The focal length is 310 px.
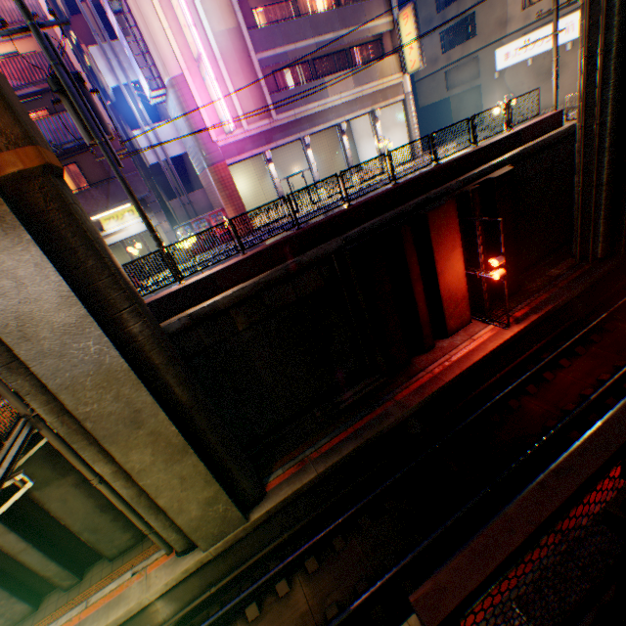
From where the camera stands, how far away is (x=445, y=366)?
514 inches

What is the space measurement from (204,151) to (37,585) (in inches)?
799

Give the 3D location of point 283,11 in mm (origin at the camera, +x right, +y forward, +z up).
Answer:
(-1833, 19234, 18543)

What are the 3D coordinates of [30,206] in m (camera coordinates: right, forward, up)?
(-5.47, 6.07, 2.06)

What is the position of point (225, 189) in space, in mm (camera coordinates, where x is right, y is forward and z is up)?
(-5428, 19406, 7672)

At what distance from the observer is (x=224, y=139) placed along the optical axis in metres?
18.4

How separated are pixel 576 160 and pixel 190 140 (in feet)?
67.7

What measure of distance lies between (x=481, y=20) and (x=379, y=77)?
12372mm

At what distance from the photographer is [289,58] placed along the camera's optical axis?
61.1ft

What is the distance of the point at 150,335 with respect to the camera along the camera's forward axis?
770cm

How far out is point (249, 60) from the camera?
18.0m

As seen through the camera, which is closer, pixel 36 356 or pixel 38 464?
pixel 36 356

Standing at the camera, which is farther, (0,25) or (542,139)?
(0,25)

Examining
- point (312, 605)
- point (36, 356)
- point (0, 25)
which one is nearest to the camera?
point (36, 356)

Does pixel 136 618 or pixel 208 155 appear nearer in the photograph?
pixel 136 618

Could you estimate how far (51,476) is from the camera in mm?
8992

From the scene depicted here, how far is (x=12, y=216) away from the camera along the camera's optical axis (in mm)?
5715

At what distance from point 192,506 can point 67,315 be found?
633 cm

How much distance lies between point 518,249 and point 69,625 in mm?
22900

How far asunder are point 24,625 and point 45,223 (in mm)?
12446

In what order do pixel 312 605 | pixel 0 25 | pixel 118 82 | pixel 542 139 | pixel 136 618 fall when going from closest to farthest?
pixel 312 605
pixel 136 618
pixel 542 139
pixel 0 25
pixel 118 82

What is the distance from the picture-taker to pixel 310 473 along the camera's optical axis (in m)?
10.9

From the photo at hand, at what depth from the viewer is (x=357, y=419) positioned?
40.1ft
